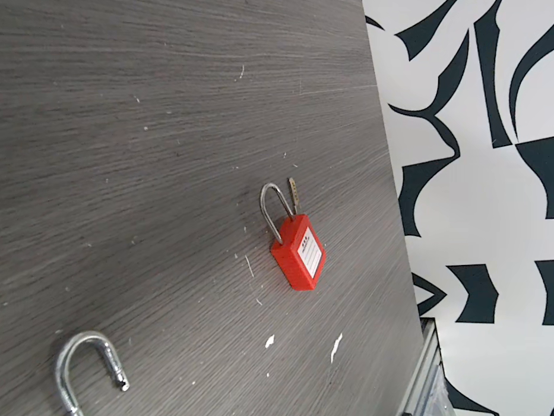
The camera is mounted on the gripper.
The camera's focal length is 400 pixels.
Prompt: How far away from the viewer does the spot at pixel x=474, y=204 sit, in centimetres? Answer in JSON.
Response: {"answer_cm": 61.7}

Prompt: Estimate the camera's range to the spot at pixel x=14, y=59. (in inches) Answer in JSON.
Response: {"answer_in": 6.8}

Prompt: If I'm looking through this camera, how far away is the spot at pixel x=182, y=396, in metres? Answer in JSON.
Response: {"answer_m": 0.219}

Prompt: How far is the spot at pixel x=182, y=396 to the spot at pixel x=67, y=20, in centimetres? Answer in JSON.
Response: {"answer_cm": 19.1}

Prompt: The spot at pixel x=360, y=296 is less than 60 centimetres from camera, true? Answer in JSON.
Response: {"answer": true}

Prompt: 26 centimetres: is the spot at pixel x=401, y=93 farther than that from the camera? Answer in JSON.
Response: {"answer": true}

